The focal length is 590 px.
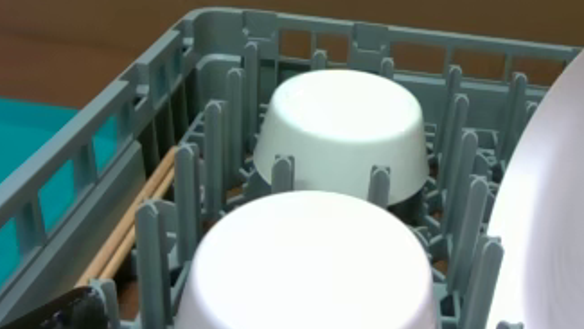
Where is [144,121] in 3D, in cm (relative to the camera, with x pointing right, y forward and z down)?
(-9.4, 39.8, -2.9)

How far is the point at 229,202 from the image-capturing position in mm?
422

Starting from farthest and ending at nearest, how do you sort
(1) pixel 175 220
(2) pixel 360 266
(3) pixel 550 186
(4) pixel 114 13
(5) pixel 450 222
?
(4) pixel 114 13 > (5) pixel 450 222 > (1) pixel 175 220 > (3) pixel 550 186 > (2) pixel 360 266

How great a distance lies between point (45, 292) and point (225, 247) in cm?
10.0

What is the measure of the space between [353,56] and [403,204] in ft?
0.541

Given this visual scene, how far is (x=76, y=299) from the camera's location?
9.5 centimetres

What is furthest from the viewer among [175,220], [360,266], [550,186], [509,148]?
[509,148]

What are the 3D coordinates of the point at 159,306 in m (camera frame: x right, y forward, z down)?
(-0.062, 0.304, 0.068)

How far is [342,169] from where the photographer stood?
0.342 m

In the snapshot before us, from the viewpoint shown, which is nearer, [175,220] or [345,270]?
[345,270]

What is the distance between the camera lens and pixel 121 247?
14.14 inches

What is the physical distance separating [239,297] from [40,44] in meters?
0.556

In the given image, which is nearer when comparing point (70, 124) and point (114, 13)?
point (70, 124)

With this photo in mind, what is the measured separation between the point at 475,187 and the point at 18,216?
0.217 metres

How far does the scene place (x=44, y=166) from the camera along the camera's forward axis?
28.7 cm

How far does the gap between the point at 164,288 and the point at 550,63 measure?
355 mm

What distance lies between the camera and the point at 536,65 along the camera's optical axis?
46.9 cm

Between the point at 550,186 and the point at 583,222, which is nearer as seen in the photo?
the point at 583,222

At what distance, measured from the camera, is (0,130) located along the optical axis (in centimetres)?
51.6

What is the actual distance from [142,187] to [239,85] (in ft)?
0.401

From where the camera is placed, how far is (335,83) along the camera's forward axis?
0.393m

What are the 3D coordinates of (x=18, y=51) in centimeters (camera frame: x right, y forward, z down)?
(-28.7, 66.4, -12.3)

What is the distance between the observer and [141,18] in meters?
0.648
